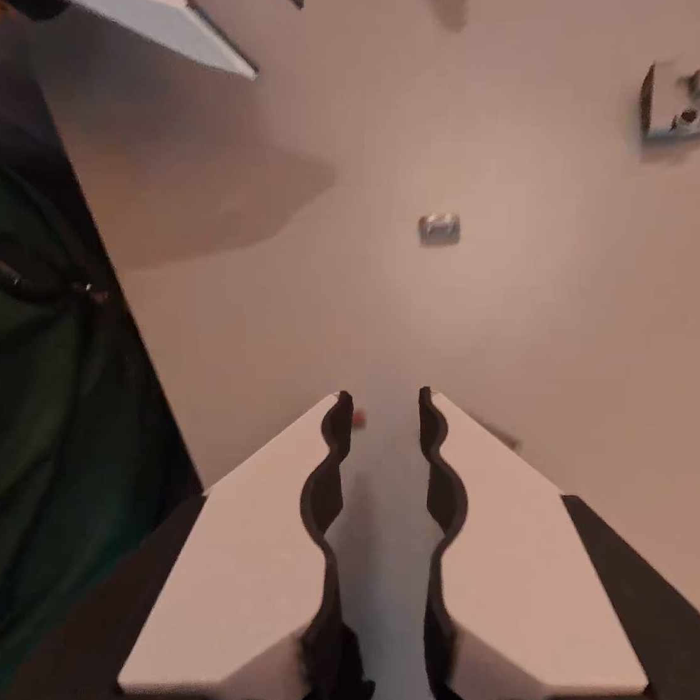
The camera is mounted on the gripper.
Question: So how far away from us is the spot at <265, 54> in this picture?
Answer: 25.6cm

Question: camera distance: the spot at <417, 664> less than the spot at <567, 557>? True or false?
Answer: false

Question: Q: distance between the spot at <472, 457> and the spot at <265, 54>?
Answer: 22.4cm

